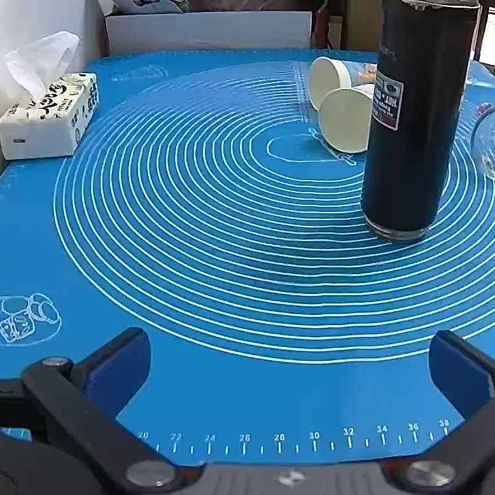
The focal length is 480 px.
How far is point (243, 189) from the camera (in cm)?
44.5
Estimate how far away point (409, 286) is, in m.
0.353
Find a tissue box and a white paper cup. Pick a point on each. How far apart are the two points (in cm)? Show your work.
Tissue box: at (48, 126), depth ≈ 45.8 cm
White paper cup: at (345, 112), depth ≈ 48.4 cm
Difference in the image plane ≈ 31.9 cm
Depth difference = 48.4 - 45.8 = 2.6 cm
Straight-line distance = √(difference in the image plane² + depth difference²) = √(31.9² + 2.6²) = 32.0 cm
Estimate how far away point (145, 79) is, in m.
0.668
